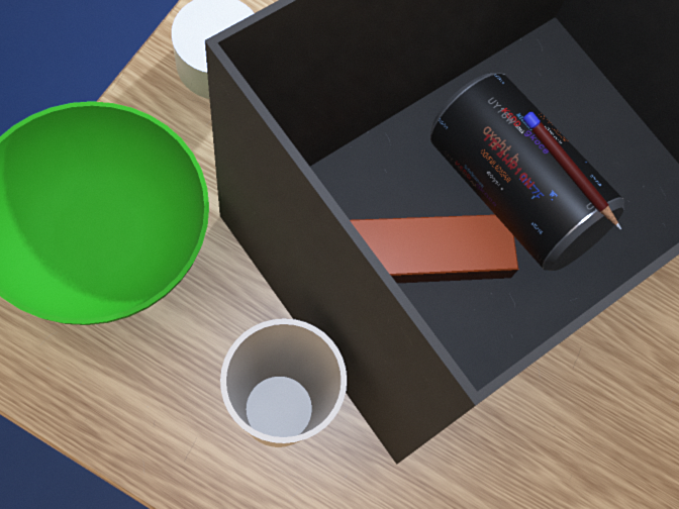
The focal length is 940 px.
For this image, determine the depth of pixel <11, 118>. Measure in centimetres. It's roughly 155.2 cm from the lens.
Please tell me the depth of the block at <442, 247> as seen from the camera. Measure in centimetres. Estimated at 61.1 cm.
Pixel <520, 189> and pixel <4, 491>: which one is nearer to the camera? Pixel <520, 189> is nearer.
